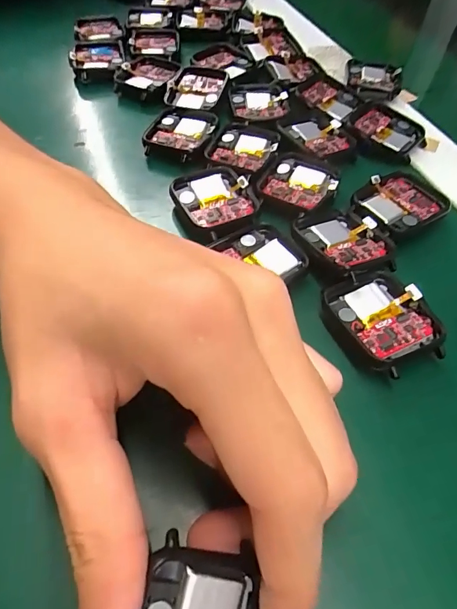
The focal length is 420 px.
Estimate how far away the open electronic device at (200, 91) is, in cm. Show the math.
Edge pixels: (166, 86), (226, 86)
Physical span ≈ 3.9 cm
Span in pixels = 226 − 166 = 60 px
Distance = focal length × physical span ÷ span in pixels = 420 × 3.9 ÷ 60 = 27.3 cm
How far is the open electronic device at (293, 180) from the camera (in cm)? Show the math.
Edge pixels: (256, 183), (339, 183)
Physical span ≈ 4.4 cm
Span in pixels = 339 − 256 = 83 px
Distance = focal length × physical span ÷ span in pixels = 420 × 4.4 ÷ 83 = 22.3 cm
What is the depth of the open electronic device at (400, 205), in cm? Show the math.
Edge pixels: (370, 177), (437, 221)
Physical span ≈ 4.1 cm
Span in pixels = √((437 − 370)² + (221 − 177)²) = 80 px
Distance = focal length × physical span ÷ span in pixels = 420 × 4.1 ÷ 80 = 21.5 cm
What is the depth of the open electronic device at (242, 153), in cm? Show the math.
Edge pixels: (215, 138), (272, 158)
Physical span ≈ 3.5 cm
Span in pixels = √((272 − 215)² + (158 − 138)²) = 60 px
Distance = focal length × physical span ÷ span in pixels = 420 × 3.5 ÷ 60 = 24.5 cm
